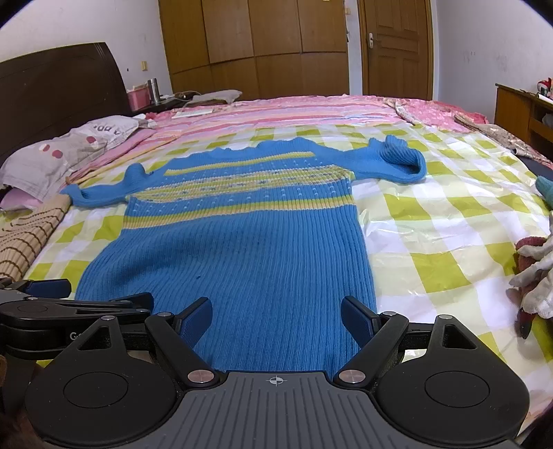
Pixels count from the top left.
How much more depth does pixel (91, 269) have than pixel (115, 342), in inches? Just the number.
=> 7.7
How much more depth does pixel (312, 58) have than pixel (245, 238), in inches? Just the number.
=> 63.2
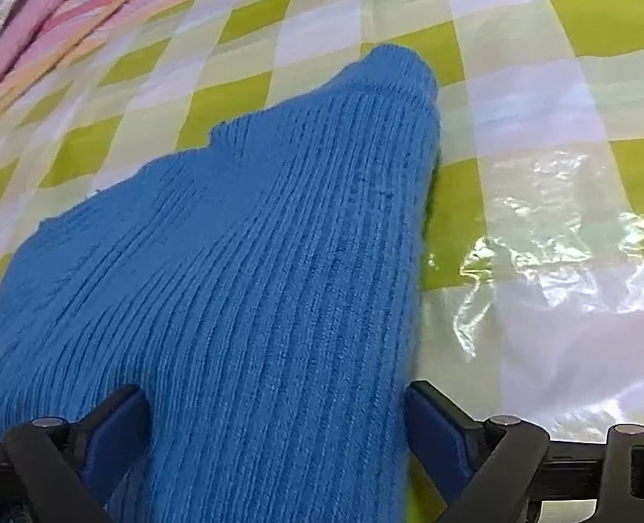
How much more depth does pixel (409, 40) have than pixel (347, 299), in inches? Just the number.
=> 6.1
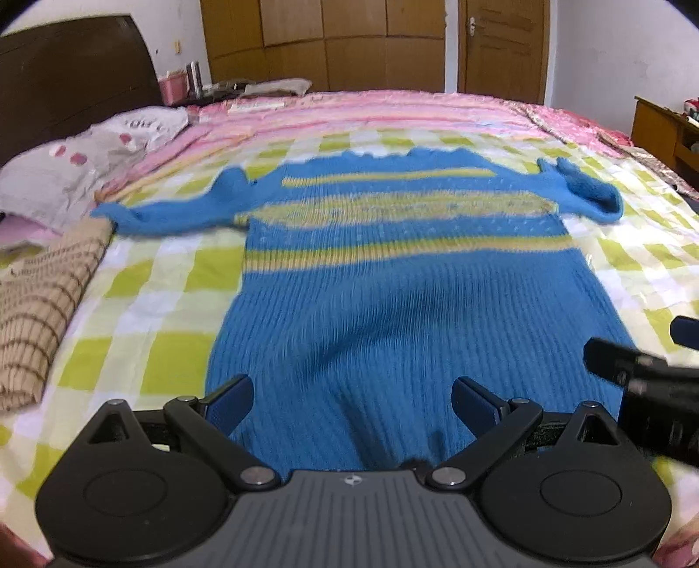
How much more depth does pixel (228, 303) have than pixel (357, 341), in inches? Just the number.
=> 1.9
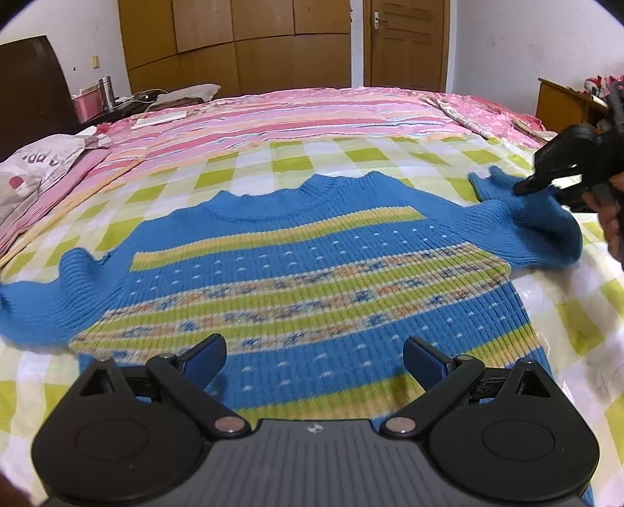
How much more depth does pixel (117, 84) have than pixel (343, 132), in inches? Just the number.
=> 33.9
